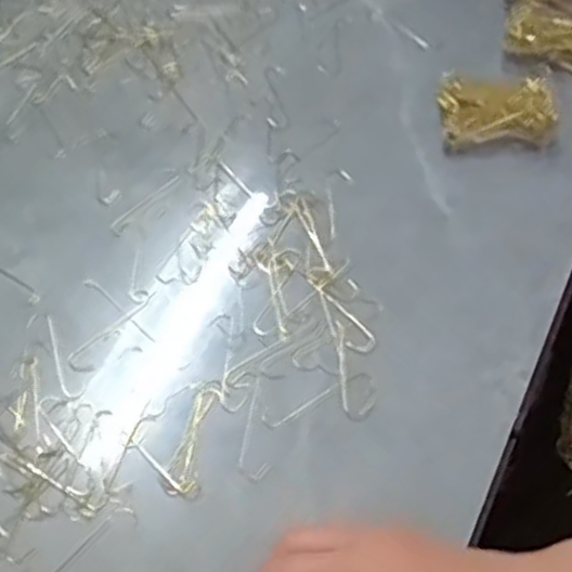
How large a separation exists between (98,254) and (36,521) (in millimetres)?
176

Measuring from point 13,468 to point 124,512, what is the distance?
6.6 centimetres

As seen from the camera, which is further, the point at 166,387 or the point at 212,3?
the point at 212,3

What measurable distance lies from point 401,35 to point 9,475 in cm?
42.7

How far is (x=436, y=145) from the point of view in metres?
0.549

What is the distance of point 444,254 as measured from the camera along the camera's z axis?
496 mm

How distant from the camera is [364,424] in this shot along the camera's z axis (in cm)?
42.3

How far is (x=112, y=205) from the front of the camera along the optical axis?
526mm

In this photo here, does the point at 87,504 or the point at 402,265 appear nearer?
the point at 87,504

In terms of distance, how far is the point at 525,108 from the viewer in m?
0.541

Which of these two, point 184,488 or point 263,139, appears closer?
point 184,488

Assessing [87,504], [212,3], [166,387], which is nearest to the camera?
[87,504]

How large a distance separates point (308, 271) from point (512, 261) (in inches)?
4.78

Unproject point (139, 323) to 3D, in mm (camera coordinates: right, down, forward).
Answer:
(-85, 22, 464)

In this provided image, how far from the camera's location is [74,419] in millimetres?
422

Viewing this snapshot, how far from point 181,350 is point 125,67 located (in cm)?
25.6

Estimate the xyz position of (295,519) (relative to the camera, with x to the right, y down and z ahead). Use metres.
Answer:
(0.004, 0.114, 0.384)

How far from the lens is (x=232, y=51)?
619 mm

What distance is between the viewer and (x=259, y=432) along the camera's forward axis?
1.372 feet

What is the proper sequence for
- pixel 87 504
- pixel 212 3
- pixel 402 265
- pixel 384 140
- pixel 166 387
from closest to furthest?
pixel 87 504
pixel 166 387
pixel 402 265
pixel 384 140
pixel 212 3

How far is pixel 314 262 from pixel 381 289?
4.4 cm

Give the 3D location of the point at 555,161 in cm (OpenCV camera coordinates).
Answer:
(17.1, -7.7, 54.4)

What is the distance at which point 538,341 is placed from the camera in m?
0.454
